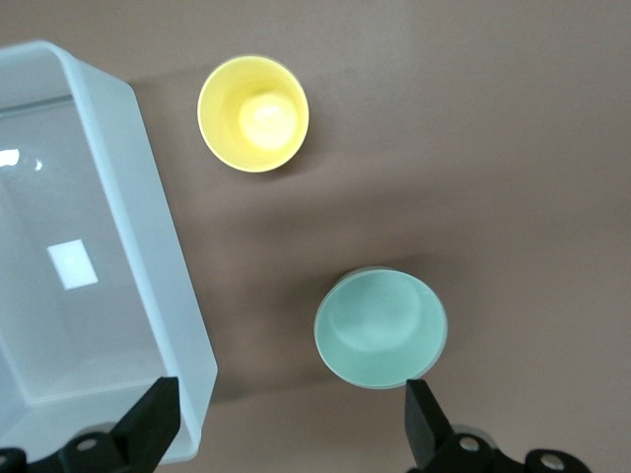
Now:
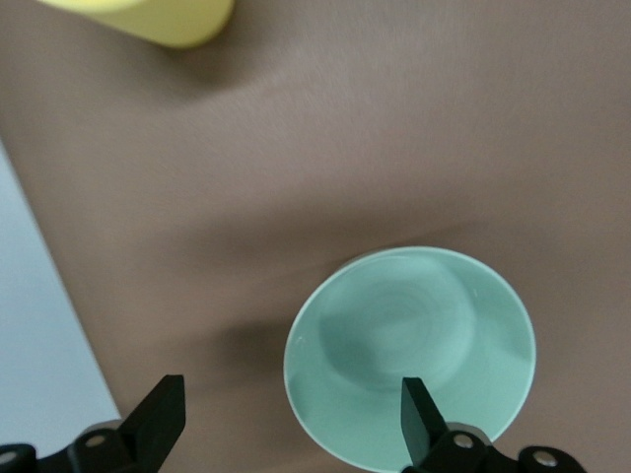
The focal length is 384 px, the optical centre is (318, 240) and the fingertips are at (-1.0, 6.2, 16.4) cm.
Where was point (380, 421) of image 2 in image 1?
[363, 361]
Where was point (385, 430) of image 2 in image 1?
[366, 366]
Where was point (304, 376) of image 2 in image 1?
[324, 334]
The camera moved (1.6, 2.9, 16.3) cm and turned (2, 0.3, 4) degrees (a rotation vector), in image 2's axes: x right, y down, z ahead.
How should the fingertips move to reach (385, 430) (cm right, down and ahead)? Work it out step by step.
Match in image 1: (366, 366)
Lens distortion: small
With the camera's turn undone = (366, 366) rotated by (-2, -0.3, -4) degrees = (374, 377)
Disparity in y = 377 − 430 = -53 px
Pixels from centre = 377 − 240 = 137 px
Depth = (focal length × move down − pixels from centre × move ahead) ÷ disparity = (384 × 2.9 − 137 × 16.3) ÷ (-53) = (1113.6 − 2233.1) ÷ (-53) = -1119.5 ÷ (-53) = 21.1 cm
Right of the camera = (x − centre x) × depth ÷ focal length = (385 − 318) × 21.1 ÷ 384 = 3.7 cm
Down from the camera = (y − centre y) × depth ÷ focal length = (430 − 240) × 21.1 ÷ 384 = 10.4 cm
From the fingertips = (right, down, depth) − fingertips = (3.7, 10.4, 21.1) − (-1.0, 6.2, 16.4) = (4.7, 4.2, 4.7) cm
Between the fingers? no
